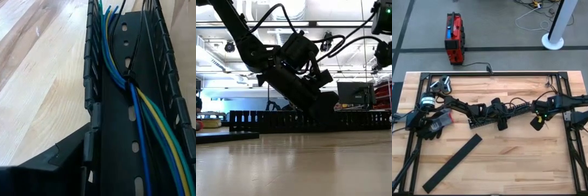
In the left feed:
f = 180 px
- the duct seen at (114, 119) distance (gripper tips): 20 millimeters.
